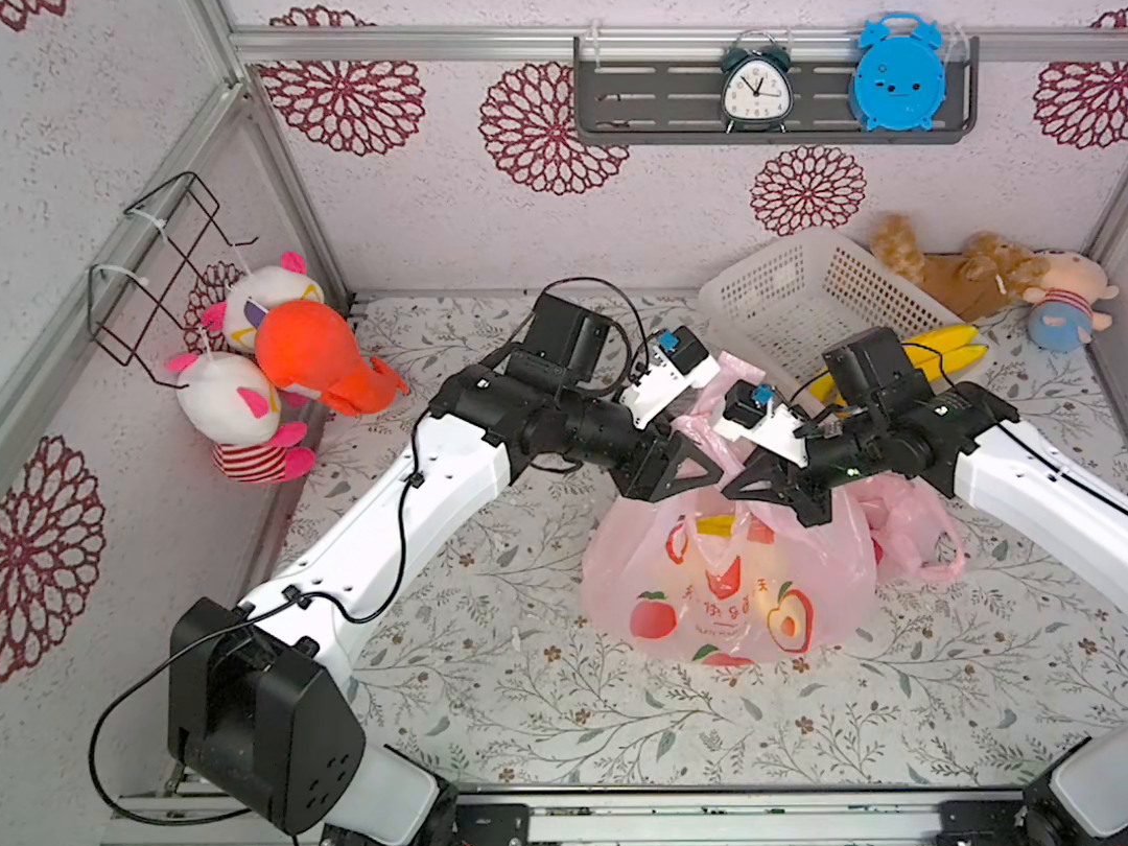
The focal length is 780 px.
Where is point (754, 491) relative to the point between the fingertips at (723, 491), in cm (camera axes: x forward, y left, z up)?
-1.1, -3.0, 0.2
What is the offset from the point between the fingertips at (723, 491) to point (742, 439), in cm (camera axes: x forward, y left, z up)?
-8.2, -1.2, 5.9
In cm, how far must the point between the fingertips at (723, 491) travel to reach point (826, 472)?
12.1
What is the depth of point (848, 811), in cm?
78.7
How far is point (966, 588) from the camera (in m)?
0.932
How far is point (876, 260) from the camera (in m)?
1.122
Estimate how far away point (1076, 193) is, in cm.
114.5
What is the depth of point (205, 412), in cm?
85.1
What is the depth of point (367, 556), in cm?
46.7
